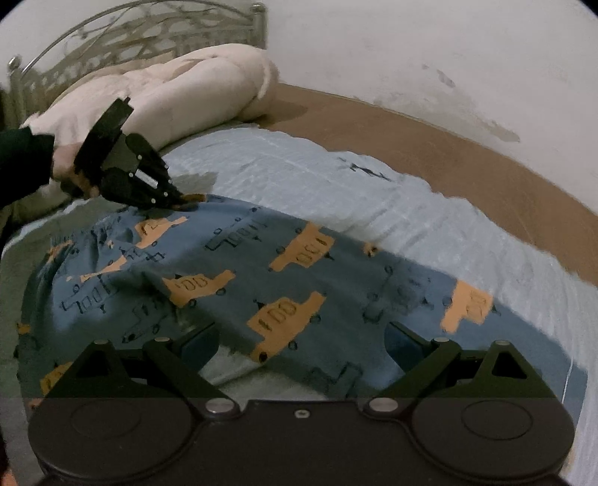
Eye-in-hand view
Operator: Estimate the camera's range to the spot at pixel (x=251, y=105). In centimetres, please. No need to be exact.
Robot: 78
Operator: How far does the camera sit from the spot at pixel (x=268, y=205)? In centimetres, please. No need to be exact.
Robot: 39
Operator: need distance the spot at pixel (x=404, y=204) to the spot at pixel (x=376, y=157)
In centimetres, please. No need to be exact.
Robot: 34
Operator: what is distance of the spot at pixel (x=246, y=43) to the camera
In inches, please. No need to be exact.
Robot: 53
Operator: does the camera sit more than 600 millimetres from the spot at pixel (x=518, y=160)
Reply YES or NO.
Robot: YES
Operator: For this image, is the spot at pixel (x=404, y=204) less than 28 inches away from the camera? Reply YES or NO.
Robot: YES
